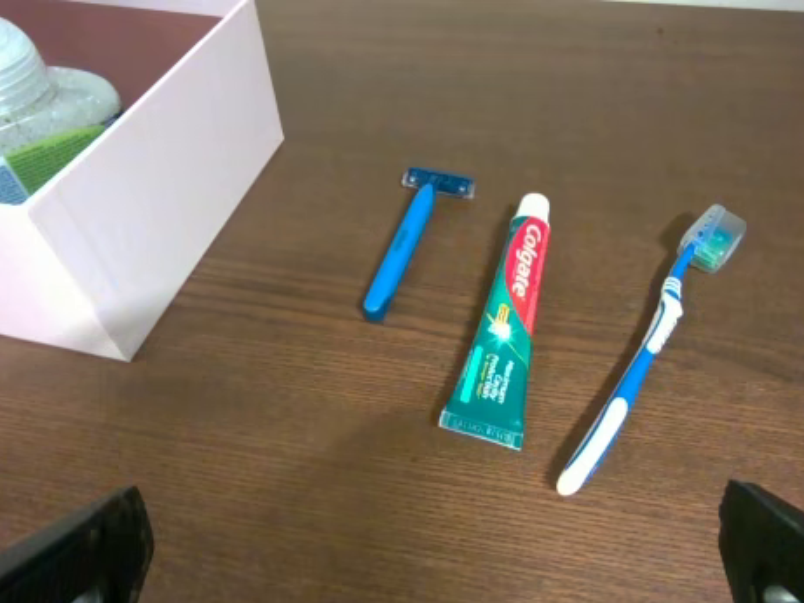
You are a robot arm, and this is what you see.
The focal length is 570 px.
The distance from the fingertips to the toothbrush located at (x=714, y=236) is two hundred sixty-four millimetres.
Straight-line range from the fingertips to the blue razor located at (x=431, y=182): two hundred sixty-seven millimetres.
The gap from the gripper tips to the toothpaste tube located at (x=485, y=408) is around one hundred forty-three millimetres.
